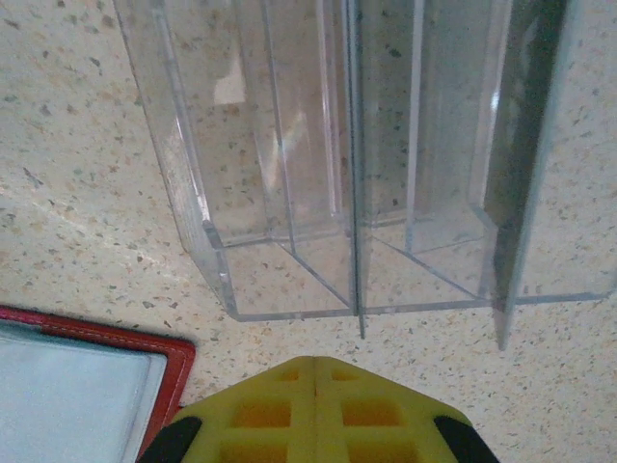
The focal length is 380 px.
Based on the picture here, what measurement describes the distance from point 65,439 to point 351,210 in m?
0.157

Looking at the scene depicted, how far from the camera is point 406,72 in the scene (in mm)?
124

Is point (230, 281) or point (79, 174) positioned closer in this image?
point (79, 174)

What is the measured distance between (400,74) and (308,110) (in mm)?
32

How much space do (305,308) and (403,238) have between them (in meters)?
0.051

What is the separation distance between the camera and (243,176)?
0.131m

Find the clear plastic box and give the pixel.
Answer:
(289,145)

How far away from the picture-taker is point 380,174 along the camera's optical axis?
13.8 cm

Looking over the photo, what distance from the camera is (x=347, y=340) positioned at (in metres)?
0.176

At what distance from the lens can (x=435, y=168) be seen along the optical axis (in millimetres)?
140

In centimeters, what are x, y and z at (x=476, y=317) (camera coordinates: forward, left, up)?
(18.4, -8.2, -4.0)

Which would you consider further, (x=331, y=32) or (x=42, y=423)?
(x=42, y=423)

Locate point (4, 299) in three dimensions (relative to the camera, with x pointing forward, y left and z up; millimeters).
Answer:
(137, 112, -24)

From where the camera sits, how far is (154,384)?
0.157m

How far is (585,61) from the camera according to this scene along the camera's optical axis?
0.434ft

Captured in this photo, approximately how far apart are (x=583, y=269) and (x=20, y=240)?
23.8cm

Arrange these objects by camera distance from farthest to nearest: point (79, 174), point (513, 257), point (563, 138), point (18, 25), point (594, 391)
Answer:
point (594, 391)
point (513, 257)
point (563, 138)
point (79, 174)
point (18, 25)

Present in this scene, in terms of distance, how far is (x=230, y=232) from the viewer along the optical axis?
0.459 ft
